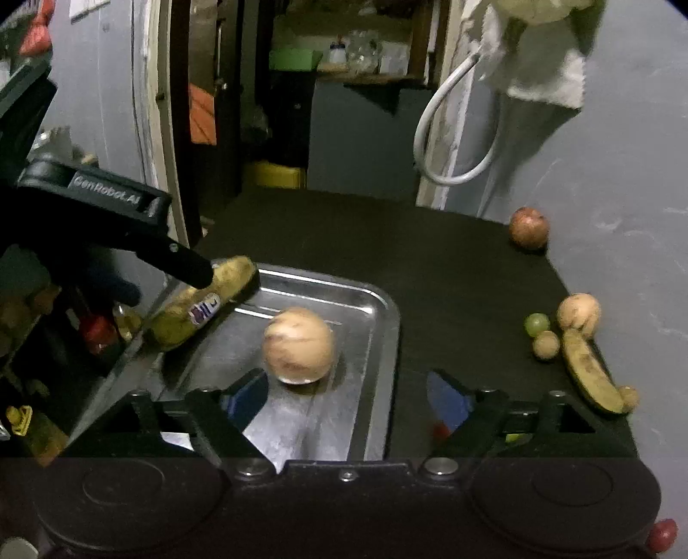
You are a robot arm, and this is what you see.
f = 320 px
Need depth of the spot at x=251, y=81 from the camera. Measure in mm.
1470

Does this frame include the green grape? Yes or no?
yes

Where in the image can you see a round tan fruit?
x=299, y=344

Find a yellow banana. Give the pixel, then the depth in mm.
x=202, y=301, 246 millimetres

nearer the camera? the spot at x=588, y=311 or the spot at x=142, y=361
spot at x=142, y=361

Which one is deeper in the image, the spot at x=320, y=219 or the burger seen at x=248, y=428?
not visible

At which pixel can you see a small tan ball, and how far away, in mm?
x=546, y=345, 254 millimetres

